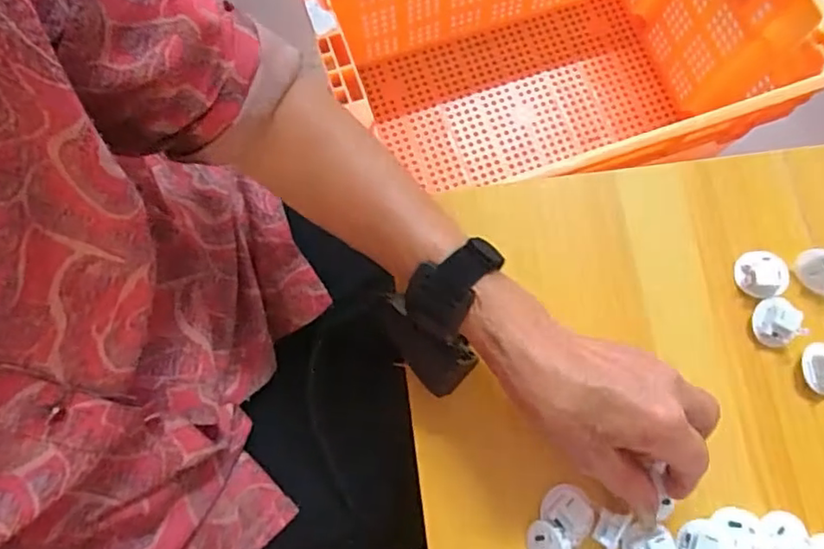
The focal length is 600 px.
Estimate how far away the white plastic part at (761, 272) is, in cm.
40.9
